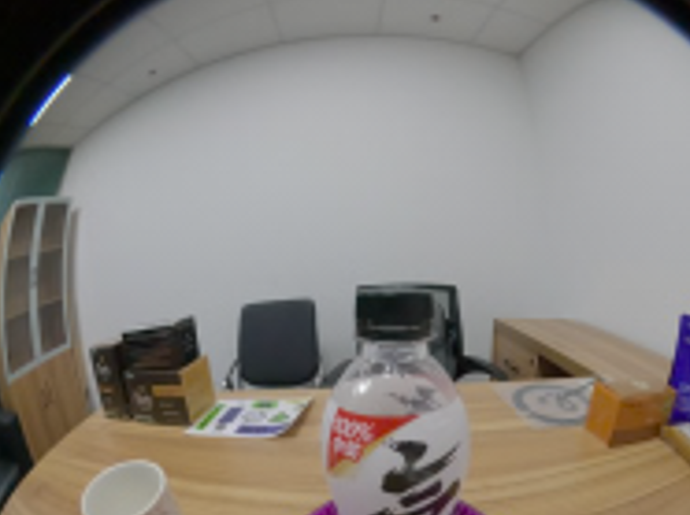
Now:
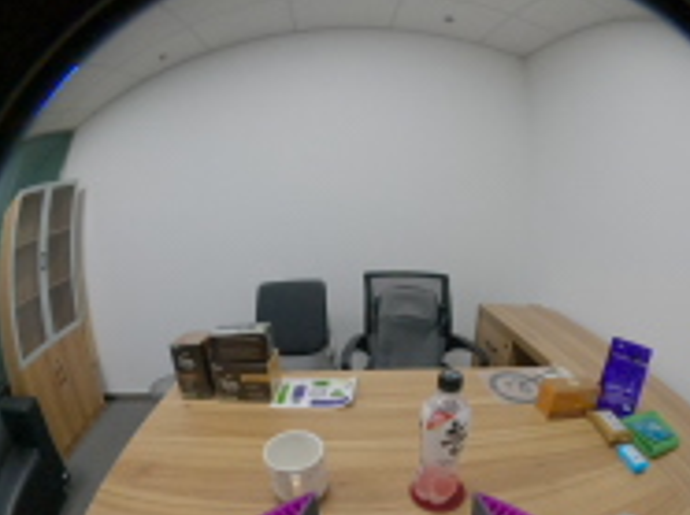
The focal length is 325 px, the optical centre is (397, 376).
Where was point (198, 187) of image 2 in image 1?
[183, 204]
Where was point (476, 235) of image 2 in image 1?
[487, 244]
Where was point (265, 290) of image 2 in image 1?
[247, 312]
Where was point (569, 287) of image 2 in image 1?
[597, 292]
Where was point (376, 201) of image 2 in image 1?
[371, 211]
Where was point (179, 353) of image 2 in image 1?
[97, 359]
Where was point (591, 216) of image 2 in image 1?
[613, 205]
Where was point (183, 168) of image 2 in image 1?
[170, 185]
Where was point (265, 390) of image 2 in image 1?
[181, 409]
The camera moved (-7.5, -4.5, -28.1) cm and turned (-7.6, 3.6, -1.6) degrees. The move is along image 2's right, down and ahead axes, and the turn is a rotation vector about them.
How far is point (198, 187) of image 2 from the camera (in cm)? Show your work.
In image 1: (183, 204)
Lens distortion: too large to triangulate
Depth by eye ≈ 138.4 cm
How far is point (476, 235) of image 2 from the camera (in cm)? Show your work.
In image 1: (487, 244)
Lens distortion: too large to triangulate
Depth by eye ≈ 177.7 cm
